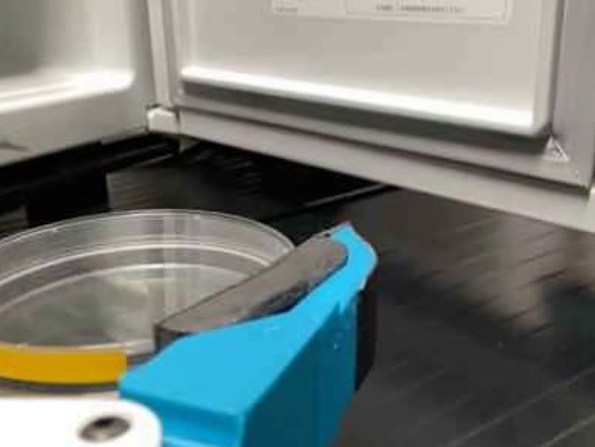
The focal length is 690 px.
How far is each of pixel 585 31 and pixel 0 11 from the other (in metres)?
0.461

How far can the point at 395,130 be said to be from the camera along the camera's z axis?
0.348 meters

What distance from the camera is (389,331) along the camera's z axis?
0.301 metres

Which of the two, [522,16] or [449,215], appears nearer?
[522,16]

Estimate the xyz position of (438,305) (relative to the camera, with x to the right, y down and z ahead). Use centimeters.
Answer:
(6.6, 3.8, 32.0)

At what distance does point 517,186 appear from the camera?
12.15 inches

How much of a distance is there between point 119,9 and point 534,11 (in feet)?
0.970

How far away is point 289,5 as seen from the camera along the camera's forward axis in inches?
15.12

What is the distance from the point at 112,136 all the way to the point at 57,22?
0.108m

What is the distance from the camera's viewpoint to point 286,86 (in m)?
0.395

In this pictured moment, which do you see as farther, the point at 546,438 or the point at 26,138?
the point at 26,138

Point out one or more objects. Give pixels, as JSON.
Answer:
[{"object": "yellow band", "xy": [31, 354]}]

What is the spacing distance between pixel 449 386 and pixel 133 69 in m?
0.326

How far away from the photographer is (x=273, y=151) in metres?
0.421

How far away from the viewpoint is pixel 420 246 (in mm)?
381

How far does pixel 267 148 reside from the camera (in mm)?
425

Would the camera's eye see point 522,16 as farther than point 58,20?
No

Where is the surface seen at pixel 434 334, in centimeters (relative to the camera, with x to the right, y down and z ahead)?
(5.9, 4.8, 29.7)
